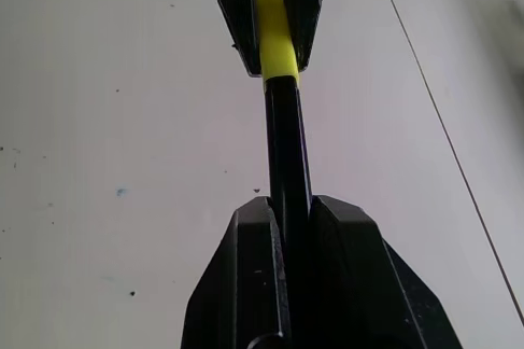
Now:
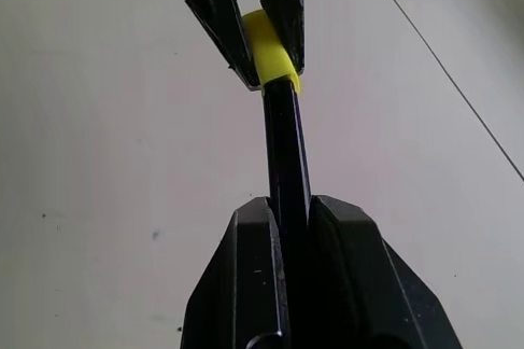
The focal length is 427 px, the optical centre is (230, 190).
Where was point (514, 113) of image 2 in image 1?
[480, 143]
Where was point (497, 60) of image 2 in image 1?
[475, 90]
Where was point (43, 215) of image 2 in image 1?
[0, 148]
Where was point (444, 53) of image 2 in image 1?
[430, 71]
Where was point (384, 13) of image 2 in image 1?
[383, 18]
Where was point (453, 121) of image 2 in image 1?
[426, 138]
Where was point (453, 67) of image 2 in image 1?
[435, 86]
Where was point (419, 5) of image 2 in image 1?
[415, 19]
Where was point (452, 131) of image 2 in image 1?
[423, 148]
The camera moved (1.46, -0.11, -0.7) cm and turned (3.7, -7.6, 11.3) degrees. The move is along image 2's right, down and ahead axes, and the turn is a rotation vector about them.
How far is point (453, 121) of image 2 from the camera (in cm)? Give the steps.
In image 1: (426, 138)
Lens distortion: small
Corrected for the turn = (426, 138) rotated by (-3.7, 7.6, -11.3) degrees = (484, 117)
Parallax in x = 484 - 453 = 31 px
Pixels from centre = 484 - 230 = 254 px
Depth = (focal length · move right - pixels from centre · move ahead) / parallax = (427 · 1.46 - 254 · (-0.7)) / 31 = (623.42 - (-177.8)) / 31 = 801.22 / 31 = 25.8 cm
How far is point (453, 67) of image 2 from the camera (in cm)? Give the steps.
In image 1: (435, 86)
Lens distortion: small
Corrected for the turn = (435, 86) rotated by (-3.7, 7.6, -11.3) degrees = (481, 62)
Parallax in x = 481 - 453 = 28 px
Pixels from centre = 481 - 230 = 251 px
Depth = (focal length · move right - pixels from centre · move ahead) / parallax = (427 · 1.46 - 251 · (-0.7)) / 28 = (623.42 - (-175.7)) / 28 = 799.12 / 28 = 28.5 cm
